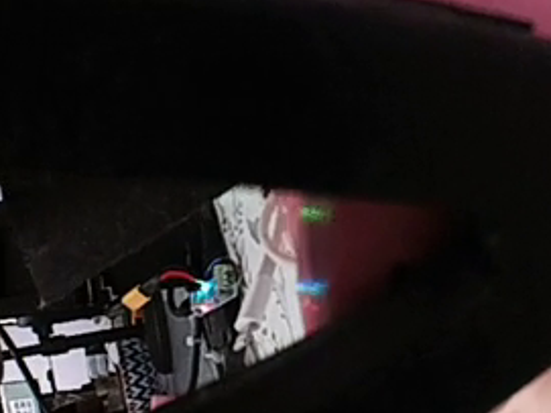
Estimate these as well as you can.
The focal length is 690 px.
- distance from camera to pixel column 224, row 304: 16 inches
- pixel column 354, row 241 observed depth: 2 inches
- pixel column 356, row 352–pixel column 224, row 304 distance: 14 inches
